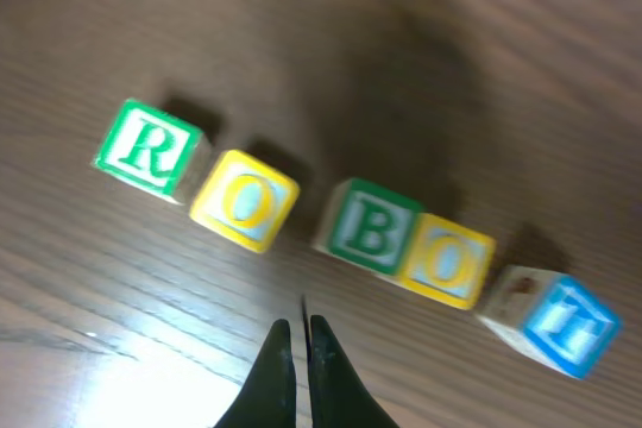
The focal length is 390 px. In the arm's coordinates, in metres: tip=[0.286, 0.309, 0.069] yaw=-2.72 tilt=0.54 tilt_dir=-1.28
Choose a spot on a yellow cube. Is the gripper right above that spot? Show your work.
Yellow cube: at (444, 271)
Where the gripper would land: (278, 310)
Gap right in the picture ≈ 0.061 m
Gap up in the picture ≈ 0.017 m
Picture right, in the arm's axes = (cos(yaw), sin(yaw)) = (cos(-2.72), sin(-2.72)) = (-0.912, -0.409)
Picture up, in the arm's axes = (-sin(yaw), cos(yaw)) = (0.409, -0.912)
Move = gap right · picture right + gap up · picture up = 0.061 · (-0.912, -0.409) + 0.017 · (0.409, -0.912) = (-0.049, -0.040) m
Target = tip + move = (0.286, 0.309) + (-0.049, -0.040) = (0.237, 0.269) m
Distance to move = √((-0.049)² + (-0.040)²) = 0.063 m
Lined up (within 0.02 m)? 0.063 ≥ 0.02, so no
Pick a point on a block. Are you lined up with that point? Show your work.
Block: at (249, 194)
Where the gripper would land: (278, 310)
Gap right in the picture ≈ -0.012 m
Gap up in the picture ≈ 0.046 m
Picture right, in the arm's axes = (cos(yaw), sin(yaw)) = (cos(-2.72), sin(-2.72)) = (-0.912, -0.409)
Picture up, in the arm's axes = (-sin(yaw), cos(yaw)) = (0.409, -0.912)
Move = gap right · picture right + gap up · picture up = -0.012 · (-0.912, -0.409) + 0.046 · (0.409, -0.912) = (0.030, -0.037) m
Target = tip + move = (0.286, 0.309) + (0.030, -0.037) = (0.316, 0.272) m
Distance to move = √(0.030² + (-0.037)²) = 0.048 m
Lined up (within 0.02 m)? 0.048 ≥ 0.02, so no
